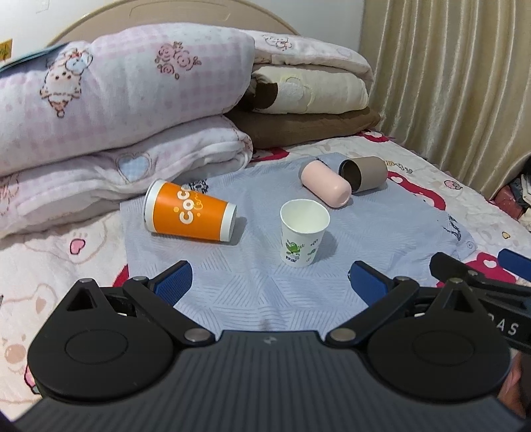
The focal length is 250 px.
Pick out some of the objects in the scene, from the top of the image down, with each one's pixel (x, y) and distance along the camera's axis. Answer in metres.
- folded pink quilt: [127, 87]; 0.337 m
- cream folded blanket: [307, 89]; 0.680 m
- brown pillow: [265, 131]; 0.688 m
- brown cup: [363, 174]; 0.498 m
- pink cup: [335, 190]; 0.462 m
- orange paper cup: [169, 208]; 0.345 m
- white paper cup: [305, 222]; 0.354 m
- blue cloth: [243, 283]; 0.325 m

